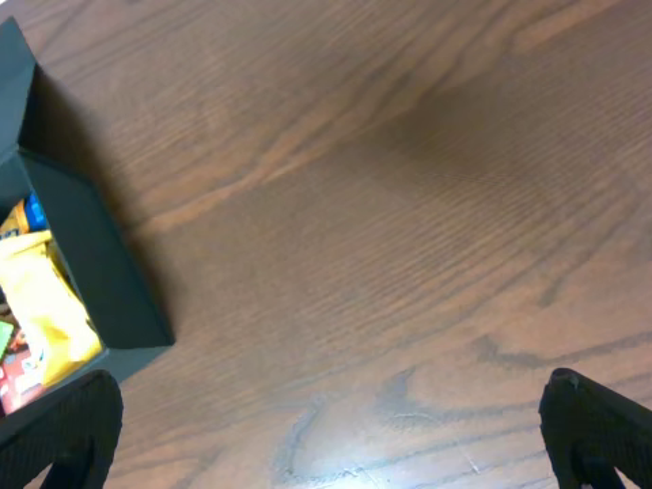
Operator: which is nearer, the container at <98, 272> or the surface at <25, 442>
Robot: The surface at <25, 442>.
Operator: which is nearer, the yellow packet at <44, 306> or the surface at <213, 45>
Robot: The yellow packet at <44, 306>.
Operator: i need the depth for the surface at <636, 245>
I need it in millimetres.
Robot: 295 millimetres.
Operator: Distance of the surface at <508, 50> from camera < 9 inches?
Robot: No.
